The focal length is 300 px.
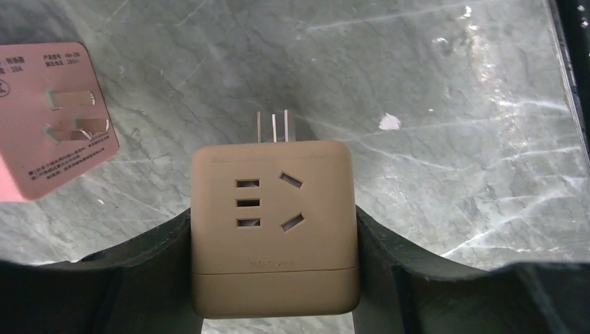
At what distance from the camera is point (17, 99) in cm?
11.8

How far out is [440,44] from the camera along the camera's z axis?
13.0 centimetres

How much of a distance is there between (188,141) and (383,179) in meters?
0.11

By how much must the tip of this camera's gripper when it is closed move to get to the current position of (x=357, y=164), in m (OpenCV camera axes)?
(0.039, -0.020, 0.009)

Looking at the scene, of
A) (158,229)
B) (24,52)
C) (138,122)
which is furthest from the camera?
(138,122)

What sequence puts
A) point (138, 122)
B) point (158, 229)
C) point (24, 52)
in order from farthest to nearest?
1. point (138, 122)
2. point (24, 52)
3. point (158, 229)

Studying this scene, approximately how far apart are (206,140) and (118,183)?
6.8 centimetres

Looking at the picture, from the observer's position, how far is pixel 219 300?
96 millimetres

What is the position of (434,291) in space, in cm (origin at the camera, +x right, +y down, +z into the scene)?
(2.5, 2.2, 5.3)

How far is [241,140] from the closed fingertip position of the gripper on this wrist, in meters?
0.04

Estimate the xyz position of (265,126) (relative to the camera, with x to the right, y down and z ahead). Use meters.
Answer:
(-0.015, -0.022, 0.156)

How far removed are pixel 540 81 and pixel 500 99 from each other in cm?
1.7

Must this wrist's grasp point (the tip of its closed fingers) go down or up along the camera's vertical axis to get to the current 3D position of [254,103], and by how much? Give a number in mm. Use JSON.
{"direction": "up", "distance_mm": 50}

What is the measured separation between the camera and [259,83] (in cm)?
14.7

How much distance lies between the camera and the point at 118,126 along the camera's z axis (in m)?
0.17

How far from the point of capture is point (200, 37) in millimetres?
141

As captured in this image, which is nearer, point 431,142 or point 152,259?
point 152,259

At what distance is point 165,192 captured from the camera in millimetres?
182

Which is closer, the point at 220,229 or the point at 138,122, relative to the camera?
the point at 220,229

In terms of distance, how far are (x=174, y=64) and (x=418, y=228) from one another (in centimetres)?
15.7

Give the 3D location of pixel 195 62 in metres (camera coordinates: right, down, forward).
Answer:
(-0.048, -0.052, 0.147)

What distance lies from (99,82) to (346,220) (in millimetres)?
148

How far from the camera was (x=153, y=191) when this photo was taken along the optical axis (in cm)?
18.3

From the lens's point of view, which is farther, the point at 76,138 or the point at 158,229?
the point at 76,138

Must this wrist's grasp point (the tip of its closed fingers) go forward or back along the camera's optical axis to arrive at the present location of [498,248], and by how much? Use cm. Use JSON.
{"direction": "forward", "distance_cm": 2.0}

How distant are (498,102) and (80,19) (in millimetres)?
203

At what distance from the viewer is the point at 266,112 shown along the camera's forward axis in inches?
6.03
